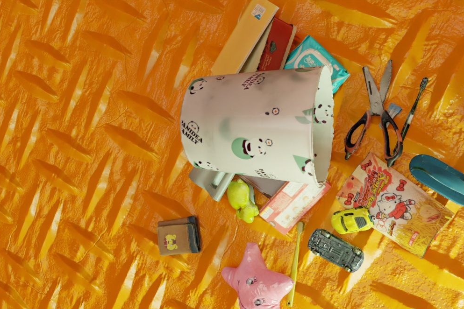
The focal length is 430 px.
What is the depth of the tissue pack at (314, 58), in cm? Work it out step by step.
Edges: (294, 49), (339, 86)
Real span across the line of sight ≈ 12.6 cm
Span in pixels = √((339 − 294)² + (86 − 49)²) = 58 px
Distance = focal length × real span / span in pixels = 430 × 12.6 / 58 = 93.4 cm
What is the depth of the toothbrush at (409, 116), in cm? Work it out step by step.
Edges: (426, 77), (390, 166)
Real span across the line of sight ≈ 19.1 cm
Span in pixels = √((426 − 390)² + (166 − 77)²) = 96 px
Distance = focal length × real span / span in pixels = 430 × 19.1 / 96 = 85.6 cm
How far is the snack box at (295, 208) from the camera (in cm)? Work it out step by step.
Edges: (326, 181), (279, 231)
Real span across the line of sight ≈ 14.8 cm
Span in pixels = √((326 − 279)² + (231 − 181)²) = 69 px
Distance = focal length × real span / span in pixels = 430 × 14.8 / 69 = 92.2 cm
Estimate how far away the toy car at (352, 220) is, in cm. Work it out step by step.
Edges: (331, 225), (371, 216)
Real span across the line of sight ≈ 8.2 cm
Span in pixels = √((371 − 331)² + (225 − 216)²) = 41 px
Distance = focal length × real span / span in pixels = 430 × 8.2 / 41 = 86.0 cm
